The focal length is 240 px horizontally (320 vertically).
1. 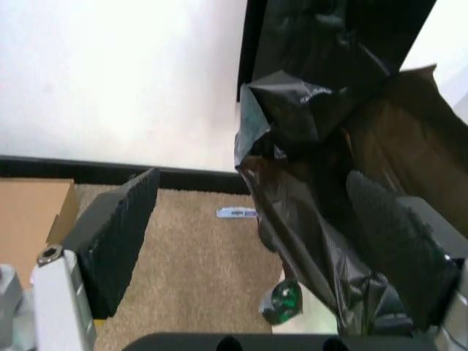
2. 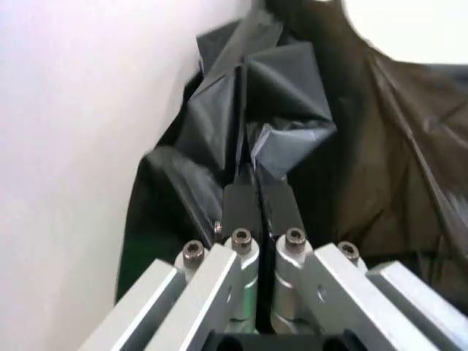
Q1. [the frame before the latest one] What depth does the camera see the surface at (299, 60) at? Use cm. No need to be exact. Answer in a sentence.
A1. Along the camera's viewing axis, the surface at (299, 60) is 45 centimetres out.

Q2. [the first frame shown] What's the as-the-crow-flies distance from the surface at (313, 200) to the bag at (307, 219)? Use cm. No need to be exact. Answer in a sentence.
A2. The vector from the surface at (313, 200) to the bag at (307, 219) has a length of 2 centimetres.

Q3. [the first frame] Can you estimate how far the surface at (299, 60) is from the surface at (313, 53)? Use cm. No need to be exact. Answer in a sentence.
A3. The estimated distance from the surface at (299, 60) to the surface at (313, 53) is 3 centimetres.

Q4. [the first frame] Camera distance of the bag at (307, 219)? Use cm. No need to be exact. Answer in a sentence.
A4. The bag at (307, 219) sits 27 centimetres from the camera.

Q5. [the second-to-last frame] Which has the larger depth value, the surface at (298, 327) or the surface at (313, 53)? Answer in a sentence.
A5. For the surface at (298, 327) versus the surface at (313, 53), the deeper object is the surface at (313, 53).

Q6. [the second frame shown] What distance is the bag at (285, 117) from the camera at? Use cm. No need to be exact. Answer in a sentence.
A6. The depth of the bag at (285, 117) is 14 centimetres.

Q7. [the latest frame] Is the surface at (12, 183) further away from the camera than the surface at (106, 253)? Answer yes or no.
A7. No

